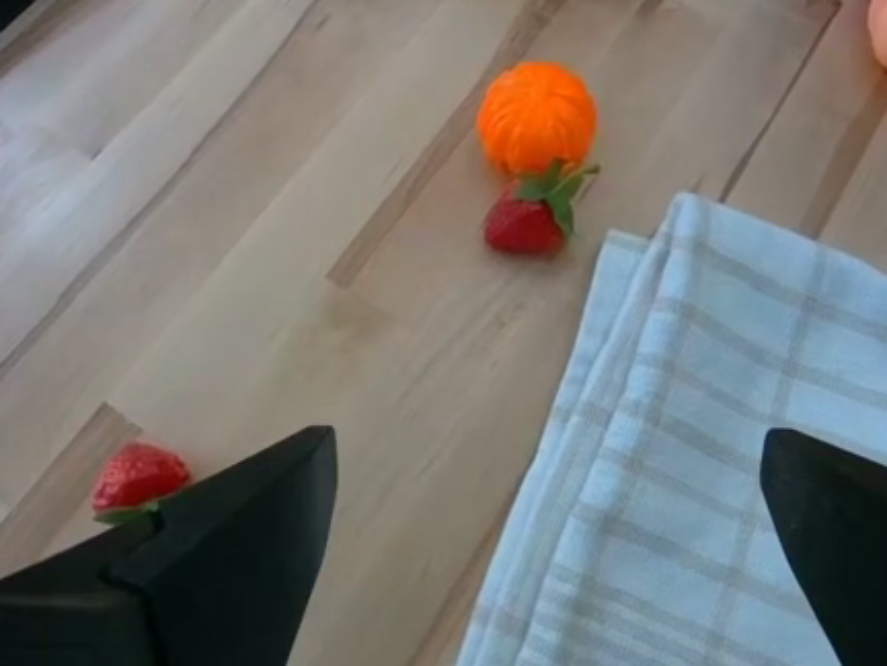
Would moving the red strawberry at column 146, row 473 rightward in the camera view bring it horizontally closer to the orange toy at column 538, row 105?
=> Yes
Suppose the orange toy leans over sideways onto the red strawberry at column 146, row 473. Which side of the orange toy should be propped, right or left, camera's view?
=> Left
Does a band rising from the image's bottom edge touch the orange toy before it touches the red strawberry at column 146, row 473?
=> No
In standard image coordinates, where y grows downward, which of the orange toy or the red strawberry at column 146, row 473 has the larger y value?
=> The red strawberry
